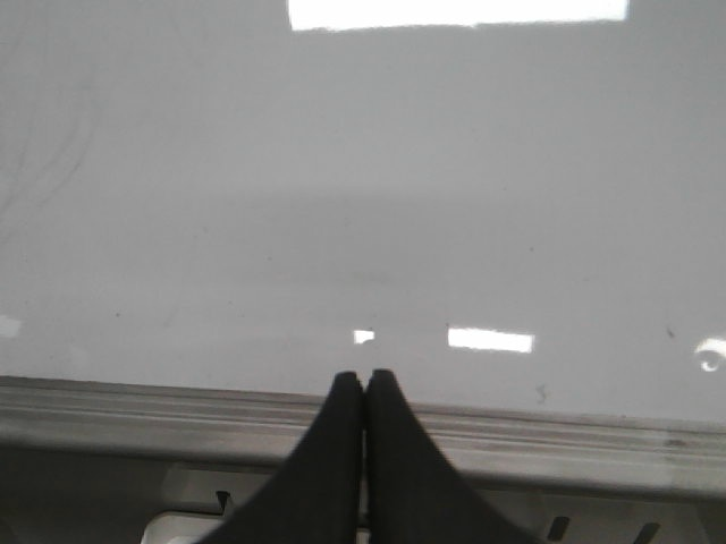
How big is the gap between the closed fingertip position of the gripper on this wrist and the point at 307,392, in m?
0.052

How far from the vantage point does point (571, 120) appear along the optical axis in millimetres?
162

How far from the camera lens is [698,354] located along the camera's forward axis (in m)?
0.157

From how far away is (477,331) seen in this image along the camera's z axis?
162 millimetres

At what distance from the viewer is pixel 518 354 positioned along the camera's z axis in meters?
0.161

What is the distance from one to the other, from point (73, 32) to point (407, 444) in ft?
0.548

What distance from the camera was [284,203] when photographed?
0.168 m

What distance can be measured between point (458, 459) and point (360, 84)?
0.113 meters

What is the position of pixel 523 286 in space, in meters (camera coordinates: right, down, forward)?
(0.045, 0.008, 0.161)

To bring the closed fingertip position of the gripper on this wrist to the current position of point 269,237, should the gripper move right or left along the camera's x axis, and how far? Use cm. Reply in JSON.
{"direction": "left", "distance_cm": 3.0}

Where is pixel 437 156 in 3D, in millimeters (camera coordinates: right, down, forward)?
(21, -31, 165)

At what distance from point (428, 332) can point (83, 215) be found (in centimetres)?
11.1

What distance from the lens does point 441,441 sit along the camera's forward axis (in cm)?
15.8

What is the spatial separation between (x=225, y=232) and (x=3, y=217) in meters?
0.070

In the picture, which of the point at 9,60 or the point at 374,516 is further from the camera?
the point at 9,60

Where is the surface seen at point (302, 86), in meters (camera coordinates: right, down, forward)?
(-0.020, -0.053, 0.169)

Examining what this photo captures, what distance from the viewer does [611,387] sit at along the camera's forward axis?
0.158 metres

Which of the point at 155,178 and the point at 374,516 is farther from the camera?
the point at 155,178

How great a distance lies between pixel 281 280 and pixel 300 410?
39 millimetres

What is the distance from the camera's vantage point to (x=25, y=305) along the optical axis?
0.564ft

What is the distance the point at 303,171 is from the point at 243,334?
5.2 cm

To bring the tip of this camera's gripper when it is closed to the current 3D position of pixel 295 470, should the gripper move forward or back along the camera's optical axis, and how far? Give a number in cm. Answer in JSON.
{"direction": "back", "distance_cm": 4.0}

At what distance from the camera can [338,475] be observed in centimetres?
7.6

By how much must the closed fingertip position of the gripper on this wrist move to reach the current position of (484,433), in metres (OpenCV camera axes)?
(0.033, 0.017, 0.041)

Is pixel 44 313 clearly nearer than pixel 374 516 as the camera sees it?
No
